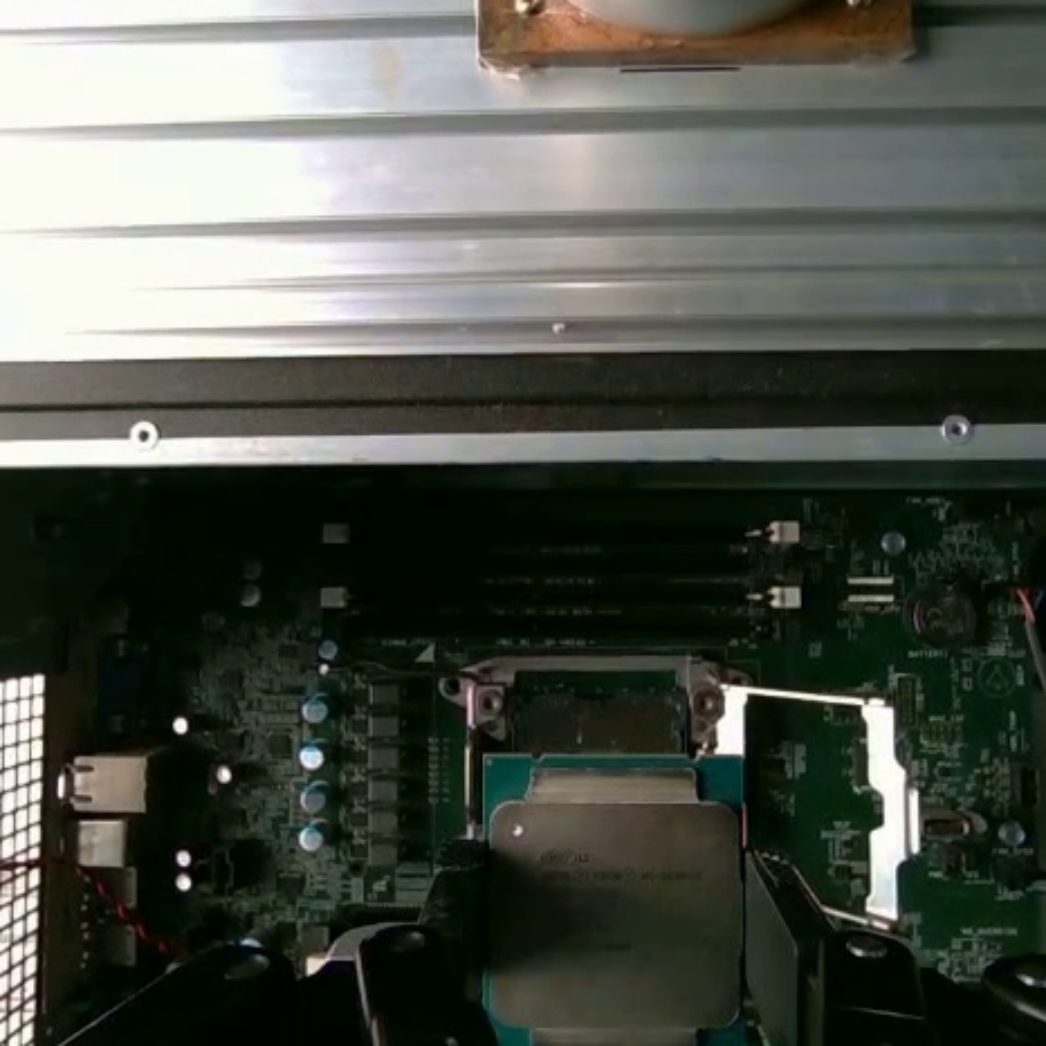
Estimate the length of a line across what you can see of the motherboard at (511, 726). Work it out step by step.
Physical size ~ 29.4 cm
Opposite edges: (137, 719), (1028, 737)
Size in pixels = sqrt((1028 - 137)**2 + (737 - 719)**2) = 891 px
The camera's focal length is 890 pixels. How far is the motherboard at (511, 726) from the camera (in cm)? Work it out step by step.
Depth = focal length * physical size / size in pixels = 890 * 29.4 / 891 = 29.4 cm
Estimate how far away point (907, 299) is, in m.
0.317
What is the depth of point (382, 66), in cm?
33.1
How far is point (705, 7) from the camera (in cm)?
30.8
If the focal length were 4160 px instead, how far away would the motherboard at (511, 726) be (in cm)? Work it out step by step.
Depth = focal length * physical size / size in pixels = 4160 * 29.4 / 891 = 137.3 cm
